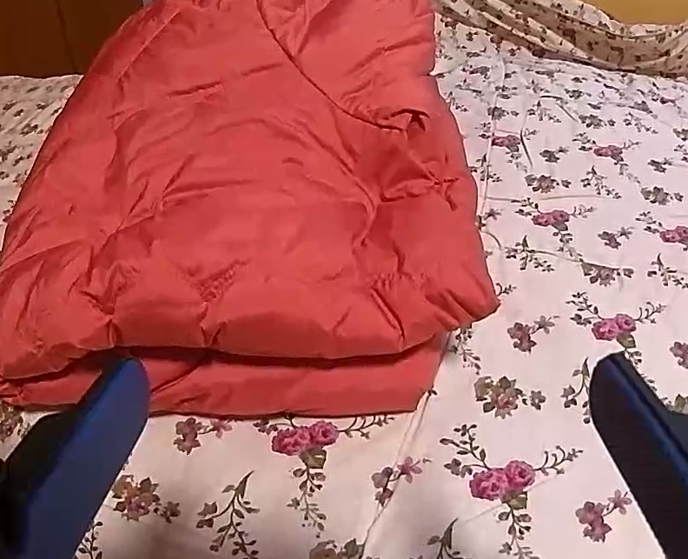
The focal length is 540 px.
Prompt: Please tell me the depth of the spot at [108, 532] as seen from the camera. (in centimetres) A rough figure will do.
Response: Maybe 21 centimetres.

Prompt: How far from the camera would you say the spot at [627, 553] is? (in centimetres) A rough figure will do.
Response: 19 centimetres from the camera.

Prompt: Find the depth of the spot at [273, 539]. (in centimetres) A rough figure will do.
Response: Depth: 21 centimetres.

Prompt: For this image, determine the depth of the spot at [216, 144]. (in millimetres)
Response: Around 261 millimetres.

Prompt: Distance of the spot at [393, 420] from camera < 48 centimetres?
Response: Yes

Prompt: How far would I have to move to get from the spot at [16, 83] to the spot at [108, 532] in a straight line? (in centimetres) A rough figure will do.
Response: Roughly 79 centimetres.

